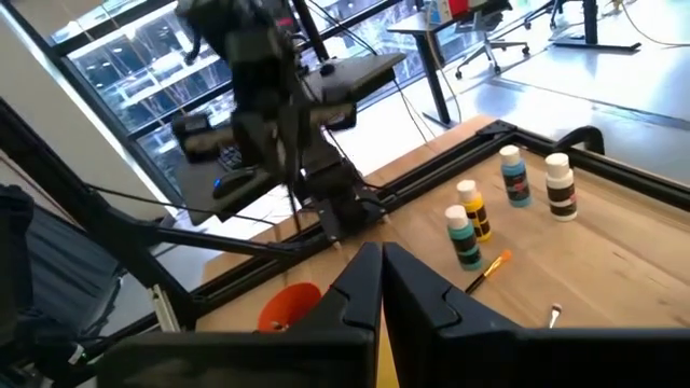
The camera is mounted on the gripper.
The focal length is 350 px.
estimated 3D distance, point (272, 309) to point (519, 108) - 2.58 meters
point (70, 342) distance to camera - 0.65 meters
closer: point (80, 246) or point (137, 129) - point (80, 246)
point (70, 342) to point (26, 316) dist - 0.10 meters
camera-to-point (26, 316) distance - 0.59 meters
